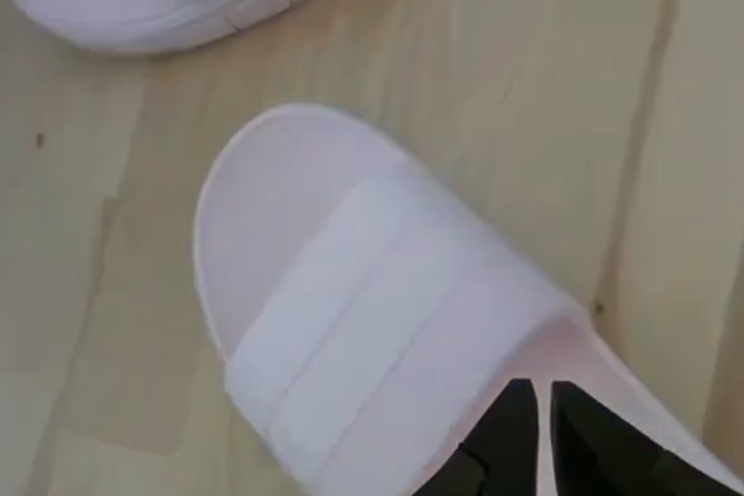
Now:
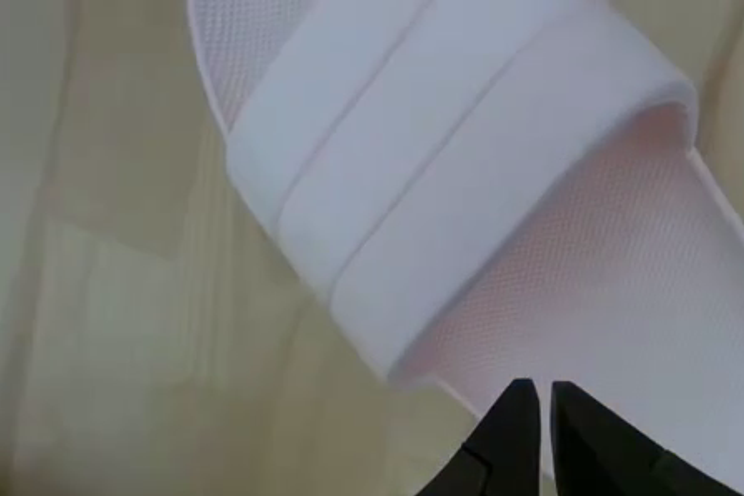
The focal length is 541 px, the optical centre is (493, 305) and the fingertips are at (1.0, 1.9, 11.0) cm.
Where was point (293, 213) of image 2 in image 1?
[284, 416]
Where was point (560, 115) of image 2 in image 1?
[478, 335]
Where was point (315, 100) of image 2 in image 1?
[296, 331]
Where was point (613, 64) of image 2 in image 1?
[512, 295]
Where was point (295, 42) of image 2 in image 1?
[279, 287]
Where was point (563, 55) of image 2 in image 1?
[476, 291]
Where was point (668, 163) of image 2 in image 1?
[575, 351]
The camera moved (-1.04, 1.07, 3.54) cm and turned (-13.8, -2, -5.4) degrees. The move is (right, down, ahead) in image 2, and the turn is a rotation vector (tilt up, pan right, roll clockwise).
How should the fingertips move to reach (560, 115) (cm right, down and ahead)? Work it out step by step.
Match in image 1: (478, 335)
Lens distortion: small
With the camera's turn undone = (478, 335) rotated by (13.8, 2, 5.4) degrees = (500, 203)
Parallax in y = 203 - 115 = 88 px
Pixels from centre = 203 - 305 = -102 px
Depth = (focal length · move down - pixels from centre · move ahead) / parallax = (541 · 1.07 - (-102) · 3.54) / 88 = (578.87 - (-361.08)) / 88 = 939.95 / 88 = 10.7 cm
Right of the camera = (x - centre x) · depth / focal length = (560 - 493) · 10.7 / 541 = 1.3 cm
Down from the camera = (y - centre y) · depth / focal length = (115 - 305) · 10.7 / 541 = -3.8 cm
From the fingertips = (right, down, depth) - fingertips = (1.3, -3.8, 10.7) - (1.0, 1.9, 11.0) = (0.3, -5.7, -0.3) cm
Is that point where the fingertips would close? no
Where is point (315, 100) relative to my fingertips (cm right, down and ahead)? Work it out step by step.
Match in image 1: (296, 331)
Lens distortion: small
With the camera's turn undone = (296, 331) rotated by (13.8, 2, 5.4) degrees = (318, 182)
Parallax in y = 182 - 100 = 82 px
Pixels from centre = 182 - 305 = -123 px
Depth = (focal length · move down - pixels from centre · move ahead) / parallax = (541 · 1.07 - (-123) · 3.54) / 82 = (578.87 - (-435.42)) / 82 = 1014.29 / 82 = 12.4 cm
Right of the camera = (x - centre x) · depth / focal length = (315 - 493) · 12.4 / 541 = -4.1 cm
Down from the camera = (y - centre y) · depth / focal length = (100 - 305) · 12.4 / 541 = -4.7 cm
From the fingertips = (right, down, depth) - fingertips = (-4.1, -4.7, 12.4) - (1.0, 1.9, 11.0) = (-5.1, -6.6, 1.4) cm
Is that point where the fingertips would close? no
